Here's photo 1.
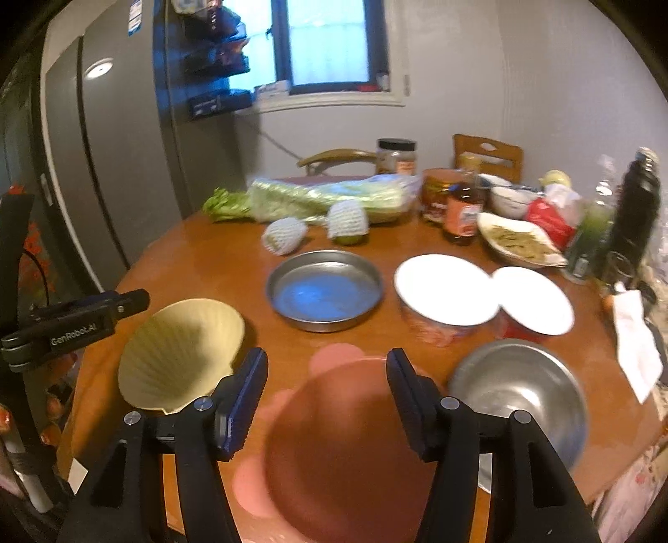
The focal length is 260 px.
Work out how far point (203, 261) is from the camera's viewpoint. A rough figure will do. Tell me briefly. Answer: Point (203, 261) has a depth from the camera of 39 cm.
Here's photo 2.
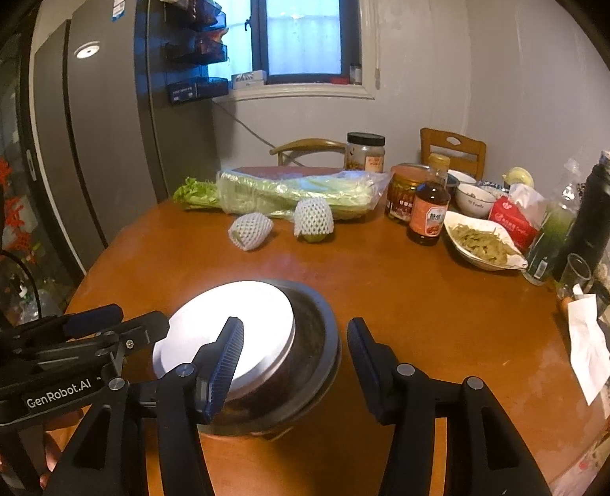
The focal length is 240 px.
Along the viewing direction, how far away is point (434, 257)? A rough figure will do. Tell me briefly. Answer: Point (434, 257) is at a depth of 36 cm.
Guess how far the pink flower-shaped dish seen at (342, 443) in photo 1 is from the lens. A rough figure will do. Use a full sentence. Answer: The pink flower-shaped dish seen at (342, 443) in photo 1 has a depth from the camera of 17 cm.
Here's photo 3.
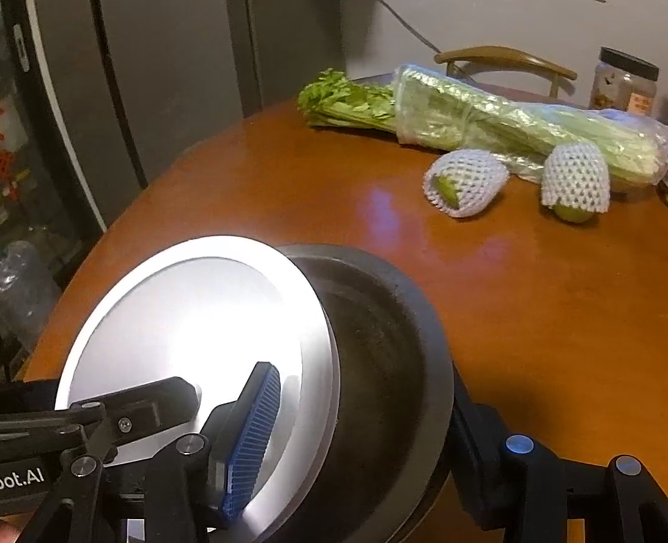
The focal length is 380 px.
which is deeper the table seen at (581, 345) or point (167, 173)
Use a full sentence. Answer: Between the table seen at (581, 345) and point (167, 173), the greater distance from the camera belongs to point (167, 173).
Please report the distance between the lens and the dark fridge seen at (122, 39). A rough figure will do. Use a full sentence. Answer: In this image, the depth of the dark fridge seen at (122, 39) is roughly 76 cm.
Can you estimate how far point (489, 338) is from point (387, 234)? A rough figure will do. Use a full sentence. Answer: Point (489, 338) lies at a distance from point (387, 234) of about 11 cm.
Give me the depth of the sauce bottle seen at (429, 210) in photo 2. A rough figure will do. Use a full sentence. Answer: Seen from the camera, the sauce bottle seen at (429, 210) in photo 2 lies at a depth of 35 cm.
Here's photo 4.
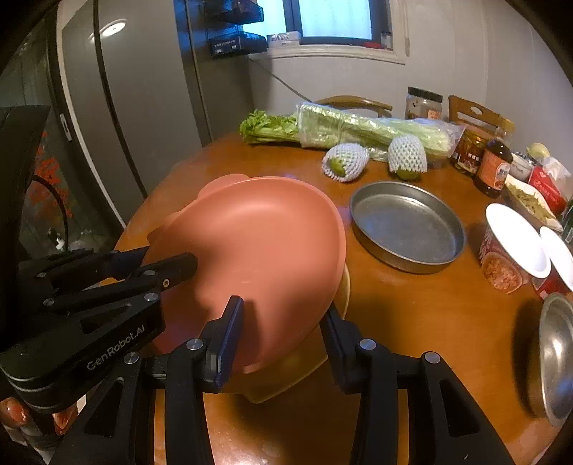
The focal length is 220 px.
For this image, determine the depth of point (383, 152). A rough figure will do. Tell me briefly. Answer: Looking through the camera, point (383, 152) is about 32 cm away.
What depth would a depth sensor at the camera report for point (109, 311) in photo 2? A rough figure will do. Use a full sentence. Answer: The picture puts point (109, 311) in photo 2 at a depth of 15 cm.
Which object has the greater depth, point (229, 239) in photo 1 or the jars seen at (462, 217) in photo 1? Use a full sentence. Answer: Looking at point (229, 239) in photo 1 and the jars seen at (462, 217) in photo 1, the one further back is point (229, 239) in photo 1.
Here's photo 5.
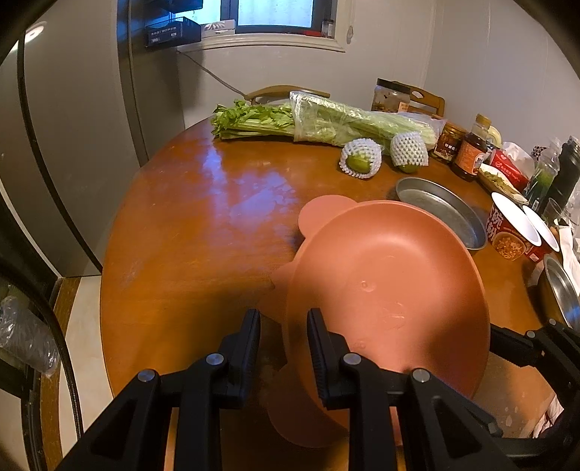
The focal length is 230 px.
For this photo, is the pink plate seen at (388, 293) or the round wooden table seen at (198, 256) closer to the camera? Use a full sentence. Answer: Weighing the pink plate seen at (388, 293) against the round wooden table seen at (198, 256) for camera distance, the nearer is the pink plate.
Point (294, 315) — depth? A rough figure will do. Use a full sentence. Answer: From the look of it, point (294, 315) is 12 cm from the camera.
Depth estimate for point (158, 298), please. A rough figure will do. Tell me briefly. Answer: Point (158, 298) appears at a camera distance of 15 cm.
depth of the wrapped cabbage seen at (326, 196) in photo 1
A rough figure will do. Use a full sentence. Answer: The camera sees the wrapped cabbage seen at (326, 196) in photo 1 at a depth of 40 cm.
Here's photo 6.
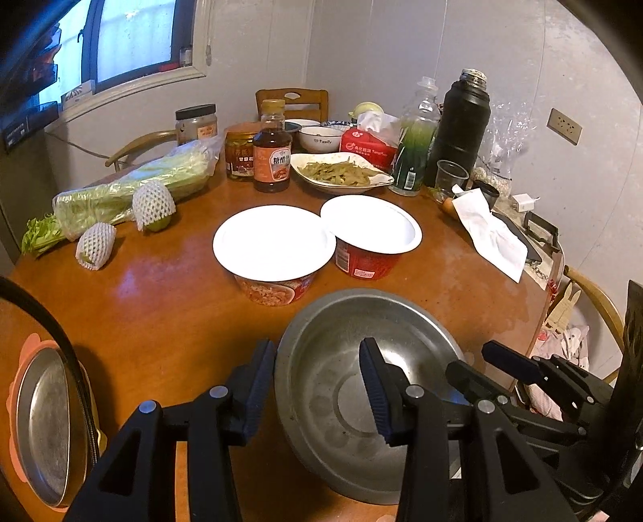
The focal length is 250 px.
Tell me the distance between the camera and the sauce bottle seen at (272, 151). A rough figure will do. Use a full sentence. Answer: From where the picture was taken, the sauce bottle seen at (272, 151) is about 33 cm away.
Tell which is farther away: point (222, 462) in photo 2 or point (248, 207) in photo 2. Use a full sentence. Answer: Of point (222, 462) in photo 2 and point (248, 207) in photo 2, the one sitting further away is point (248, 207) in photo 2.
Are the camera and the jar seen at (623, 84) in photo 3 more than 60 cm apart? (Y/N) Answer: N
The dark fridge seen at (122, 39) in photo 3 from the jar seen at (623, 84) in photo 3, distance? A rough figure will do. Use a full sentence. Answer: distance from the dark fridge seen at (122, 39) in photo 3 to the jar seen at (623, 84) in photo 3 is roughly 111 cm
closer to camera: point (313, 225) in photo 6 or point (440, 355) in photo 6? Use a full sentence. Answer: Between point (313, 225) in photo 6 and point (440, 355) in photo 6, the one more in the foreground is point (440, 355) in photo 6.
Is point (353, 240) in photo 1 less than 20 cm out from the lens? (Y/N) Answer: N
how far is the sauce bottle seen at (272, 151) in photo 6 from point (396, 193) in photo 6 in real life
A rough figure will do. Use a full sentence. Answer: The direct distance between point (396, 193) in photo 6 and the sauce bottle seen at (272, 151) in photo 6 works out to 24 cm.
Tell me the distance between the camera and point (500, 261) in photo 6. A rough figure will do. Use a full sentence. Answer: The estimated depth of point (500, 261) in photo 6 from the camera is 32 cm.
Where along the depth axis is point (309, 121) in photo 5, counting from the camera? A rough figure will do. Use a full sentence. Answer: Relative to the camera, point (309, 121) in photo 5 sits at a depth of 33 cm.
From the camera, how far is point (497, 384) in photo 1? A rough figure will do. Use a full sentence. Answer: In camera coordinates, point (497, 384) in photo 1 has a depth of 19 cm.
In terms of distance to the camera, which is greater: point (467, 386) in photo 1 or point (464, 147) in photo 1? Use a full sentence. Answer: Of point (467, 386) in photo 1 and point (464, 147) in photo 1, the camera is farther from point (464, 147) in photo 1.
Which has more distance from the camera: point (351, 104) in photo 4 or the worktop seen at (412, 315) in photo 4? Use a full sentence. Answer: Measured from the camera, the farther of the worktop seen at (412, 315) in photo 4 and point (351, 104) in photo 4 is point (351, 104) in photo 4.
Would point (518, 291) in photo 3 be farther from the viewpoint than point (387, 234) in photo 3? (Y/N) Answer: N
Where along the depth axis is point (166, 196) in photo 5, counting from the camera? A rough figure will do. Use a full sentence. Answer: The range from the camera to point (166, 196) in photo 5 is 24 cm.
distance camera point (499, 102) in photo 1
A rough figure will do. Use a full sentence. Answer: The distance from the camera to point (499, 102) in photo 1 is 95 cm.
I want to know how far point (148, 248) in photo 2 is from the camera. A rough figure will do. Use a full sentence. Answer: Looking through the camera, point (148, 248) in photo 2 is about 38 cm away.
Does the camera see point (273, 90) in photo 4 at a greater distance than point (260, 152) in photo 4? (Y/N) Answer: Y
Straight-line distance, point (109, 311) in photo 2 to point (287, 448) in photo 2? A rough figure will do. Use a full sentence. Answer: The vector from point (109, 311) in photo 2 to point (287, 448) in photo 2 has a length of 18 cm.
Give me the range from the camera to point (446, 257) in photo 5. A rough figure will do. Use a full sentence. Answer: The camera sees point (446, 257) in photo 5 at a depth of 14 cm.
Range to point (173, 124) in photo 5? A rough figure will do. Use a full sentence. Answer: The range from the camera to point (173, 124) in photo 5 is 94 cm.
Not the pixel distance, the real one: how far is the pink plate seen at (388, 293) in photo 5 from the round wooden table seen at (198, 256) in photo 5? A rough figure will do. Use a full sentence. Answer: In the real scene, the pink plate seen at (388, 293) in photo 5 and the round wooden table seen at (198, 256) in photo 5 are separated by 15 cm, point to point.
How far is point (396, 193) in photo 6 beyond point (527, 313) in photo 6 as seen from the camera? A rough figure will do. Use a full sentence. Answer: Seen from the camera, point (396, 193) in photo 6 lies further off than point (527, 313) in photo 6 by about 18 cm.
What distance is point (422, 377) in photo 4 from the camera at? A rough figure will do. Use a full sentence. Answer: The camera is separated from point (422, 377) in photo 4 by 6 cm.
